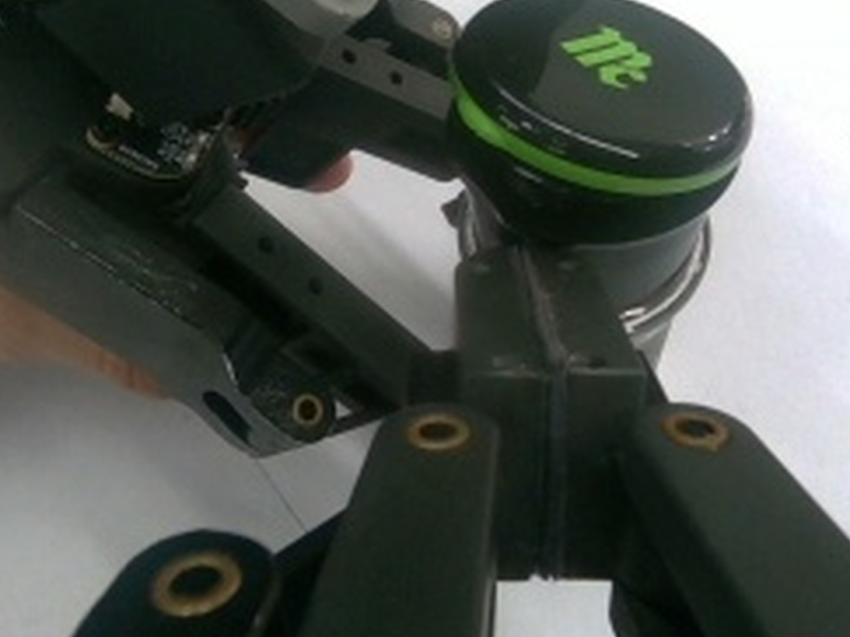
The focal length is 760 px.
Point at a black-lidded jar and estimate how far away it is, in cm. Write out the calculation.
Location: (596, 138)
Opposite edges: (454, 71), (704, 210)
Size in the image = √((704 - 454)² + (210 - 71)²) = 286 px
Real size ≈ 3.7 cm
Depth = focal length × real size / size in the image = 760 × 3.7 / 286 = 9.8 cm
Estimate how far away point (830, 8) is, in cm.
25.9
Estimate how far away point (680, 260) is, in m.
0.11
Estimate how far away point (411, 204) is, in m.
0.23
